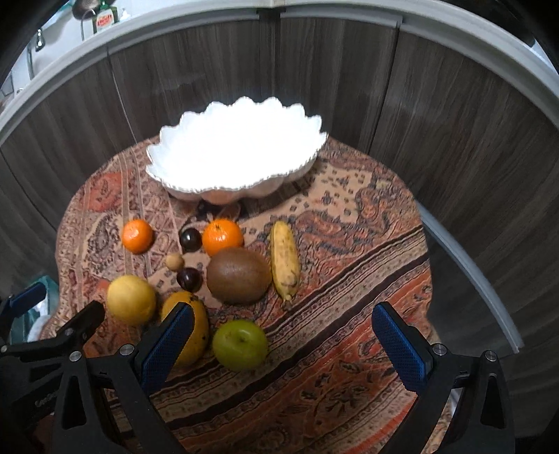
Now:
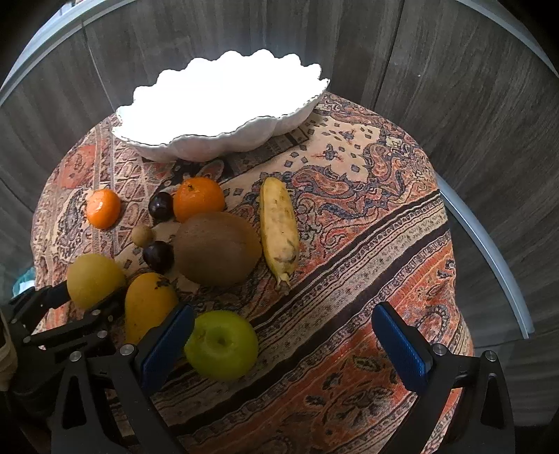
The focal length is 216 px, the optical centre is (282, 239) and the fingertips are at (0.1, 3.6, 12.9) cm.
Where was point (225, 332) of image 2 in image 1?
[244, 334]
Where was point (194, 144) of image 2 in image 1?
[220, 193]
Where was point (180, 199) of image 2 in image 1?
[209, 236]
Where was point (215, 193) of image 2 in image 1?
[236, 232]
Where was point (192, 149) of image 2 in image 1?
[218, 197]
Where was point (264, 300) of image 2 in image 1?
[272, 315]
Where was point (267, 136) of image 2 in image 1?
[277, 187]
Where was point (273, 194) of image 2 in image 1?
[281, 235]
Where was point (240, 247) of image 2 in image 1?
[256, 275]
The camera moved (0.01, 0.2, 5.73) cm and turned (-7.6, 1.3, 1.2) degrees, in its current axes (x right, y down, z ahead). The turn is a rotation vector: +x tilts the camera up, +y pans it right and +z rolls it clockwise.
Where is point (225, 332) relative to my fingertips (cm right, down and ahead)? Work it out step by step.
Match in image 1: (244, 334)
Lens distortion: small
Corrected for the turn = (244, 334) rotated by (7.6, -1.3, -1.2) degrees = (242, 303)
Shift in y = 303 − 332 = -29 px
Pixels from centre = 303 − 239 = 64 px
Depth = (focal length × move down − pixels from centre × move ahead) ÷ shift = (216 × 0.2 − 64 × 5.73) ÷ (-29) = (43.2 − 366.72) ÷ (-29) = -323.52 ÷ (-29) = 11.2 cm
Right of the camera ≈ -3.2 cm
Down from the camera ≈ 5.3 cm
Offset = (right, down, depth) − fingertips = (-3.2, 5.3, 11.2) − (0.1, 3.6, 12.9) = (-3.3, 1.7, -1.7) cm
Would the fingertips close on that exact spot? maybe
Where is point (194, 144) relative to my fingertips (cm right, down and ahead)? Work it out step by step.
Match in image 1: (220, 193)
Lens distortion: too large to triangulate
Depth ≈ 15.7 cm
Right of the camera ≈ -7.4 cm
Down from the camera ≈ -8.0 cm
Offset = (right, down, depth) − fingertips = (-7.4, -8.0, 15.7) − (0.1, 3.6, 12.9) = (-7.5, -11.6, 2.8) cm
Would the fingertips close on that exact spot? no
